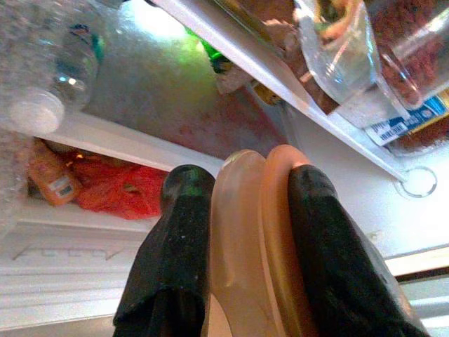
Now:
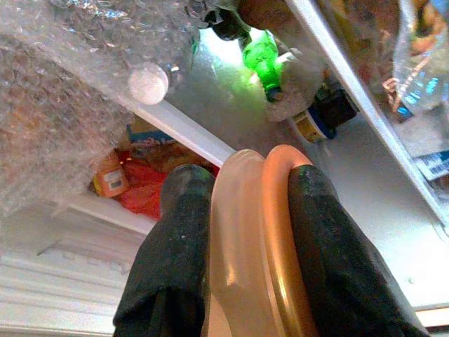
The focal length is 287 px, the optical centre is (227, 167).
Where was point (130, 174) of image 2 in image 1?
[81, 174]
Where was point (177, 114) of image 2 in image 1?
[98, 122]
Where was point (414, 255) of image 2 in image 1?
[376, 213]
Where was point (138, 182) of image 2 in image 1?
[91, 181]
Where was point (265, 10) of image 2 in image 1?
out of view
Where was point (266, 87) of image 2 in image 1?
[211, 57]
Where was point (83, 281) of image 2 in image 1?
[68, 273]
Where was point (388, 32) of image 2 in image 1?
[292, 23]
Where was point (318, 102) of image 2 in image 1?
hidden
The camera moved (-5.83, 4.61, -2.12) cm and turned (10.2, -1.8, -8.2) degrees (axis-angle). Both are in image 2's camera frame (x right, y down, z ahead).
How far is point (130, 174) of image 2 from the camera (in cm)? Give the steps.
Same point in image 1: (81, 174)
Lens distortion: small
Corrected for the turn = (81, 174) rotated by (-10.2, 1.8, 8.2) degrees = (87, 205)
Shift in x = 87 - 130 = -43 px
Pixels from centre = 87 - 227 = -140 px
Depth = (focal length * move right - pixels from centre * move ahead) / shift = (287 * (-5.83) - (-140) * (-2.12)) / (-43) = (-1673.21 - 296.8) / (-43) = -1970.01 / (-43) = 45.8 cm
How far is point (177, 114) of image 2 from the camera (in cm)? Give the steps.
Same point in image 1: (98, 122)
Lens distortion: small
Corrected for the turn = (98, 122) rotated by (-10.2, 1.8, 8.2) degrees = (115, 157)
Shift in x = 115 - 177 = -62 px
Pixels from centre = 115 - 227 = -112 px
Depth = (focal length * move right - pixels from centre * move ahead) / shift = (287 * (-5.83) - (-112) * (-2.12)) / (-62) = (-1673.21 - 237.44) / (-62) = -1910.65 / (-62) = 30.8 cm
